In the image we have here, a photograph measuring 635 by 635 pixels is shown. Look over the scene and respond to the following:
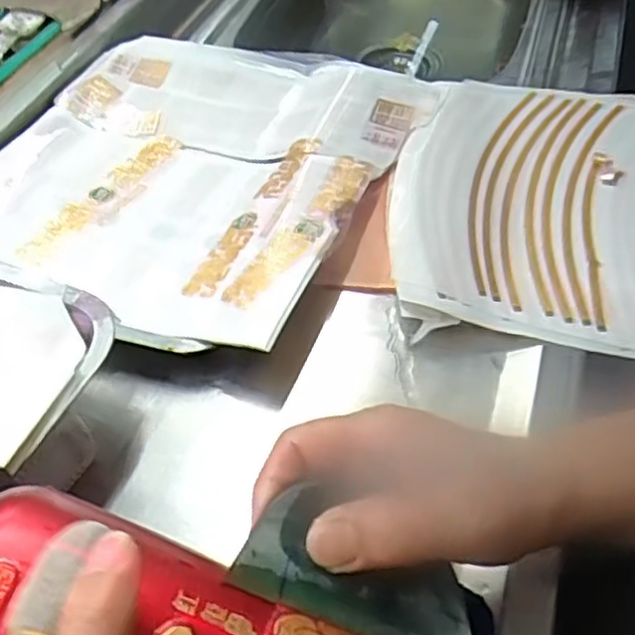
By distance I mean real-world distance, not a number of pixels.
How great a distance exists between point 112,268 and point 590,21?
0.503 metres

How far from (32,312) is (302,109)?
0.304 metres

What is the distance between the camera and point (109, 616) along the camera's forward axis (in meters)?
0.177

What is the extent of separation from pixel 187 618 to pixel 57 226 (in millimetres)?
380

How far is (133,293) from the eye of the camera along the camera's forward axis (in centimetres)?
46.6

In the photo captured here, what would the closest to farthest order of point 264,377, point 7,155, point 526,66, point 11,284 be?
point 11,284
point 264,377
point 7,155
point 526,66

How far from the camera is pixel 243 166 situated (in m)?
0.543

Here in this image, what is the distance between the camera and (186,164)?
0.558 meters

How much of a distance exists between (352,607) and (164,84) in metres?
0.528

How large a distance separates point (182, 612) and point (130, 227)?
347mm

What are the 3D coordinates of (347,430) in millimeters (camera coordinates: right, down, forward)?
(11, 43, 267)

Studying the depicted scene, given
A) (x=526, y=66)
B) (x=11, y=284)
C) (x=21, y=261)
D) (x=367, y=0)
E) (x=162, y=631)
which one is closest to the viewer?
(x=162, y=631)

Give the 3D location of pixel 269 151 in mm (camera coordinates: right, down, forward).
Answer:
(-40, -137, 550)

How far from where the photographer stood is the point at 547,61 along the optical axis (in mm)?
616

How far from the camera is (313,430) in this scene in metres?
0.267

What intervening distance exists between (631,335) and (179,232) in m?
0.308

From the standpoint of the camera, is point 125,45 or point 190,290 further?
point 125,45

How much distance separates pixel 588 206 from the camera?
0.484 m

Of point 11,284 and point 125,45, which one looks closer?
point 11,284

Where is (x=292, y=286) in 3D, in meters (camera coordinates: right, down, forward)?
(-0.016, -0.020, 0.426)

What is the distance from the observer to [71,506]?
24.6 cm

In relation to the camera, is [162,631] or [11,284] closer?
[162,631]

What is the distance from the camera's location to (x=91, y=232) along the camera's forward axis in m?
0.507
